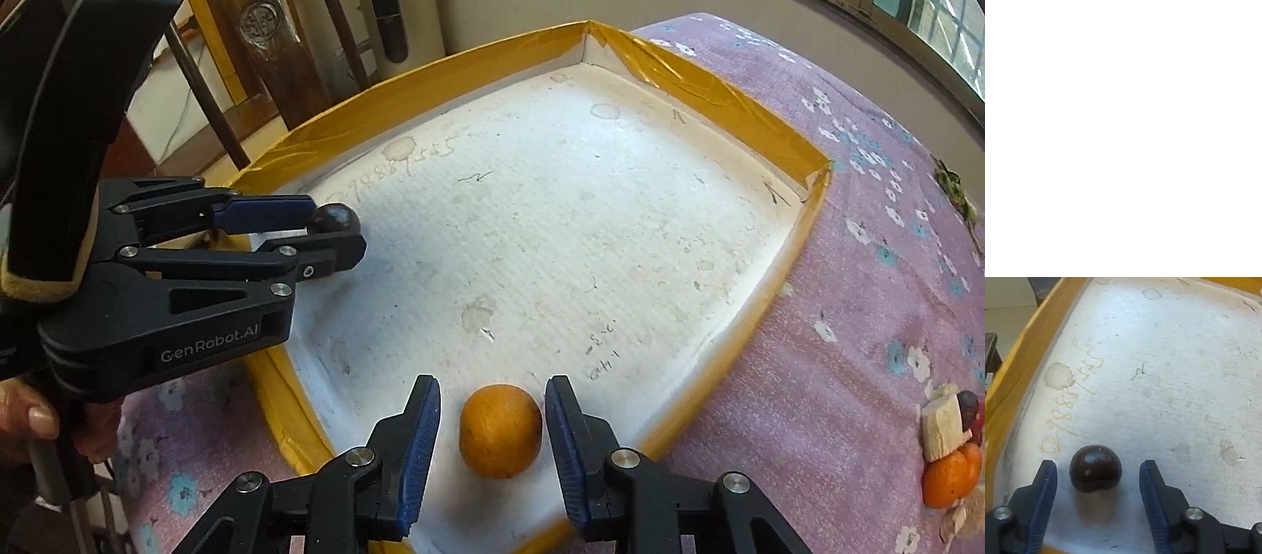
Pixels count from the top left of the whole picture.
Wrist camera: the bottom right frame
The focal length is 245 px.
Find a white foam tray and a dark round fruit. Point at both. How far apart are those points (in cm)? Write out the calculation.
White foam tray: at (1180, 367), depth ≈ 18.2 cm
Dark round fruit: at (1095, 468), depth ≈ 11.4 cm
Offset in the image plane ≈ 8.8 cm
Depth offset = 18.2 − 11.4 = 6.8 cm
Distance = √(offset in the image plane² + depth offset²) = √(8.8² + 6.8²) = 11.1 cm
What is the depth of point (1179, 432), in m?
0.15
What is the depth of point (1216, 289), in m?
0.26
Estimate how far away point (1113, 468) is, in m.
0.12
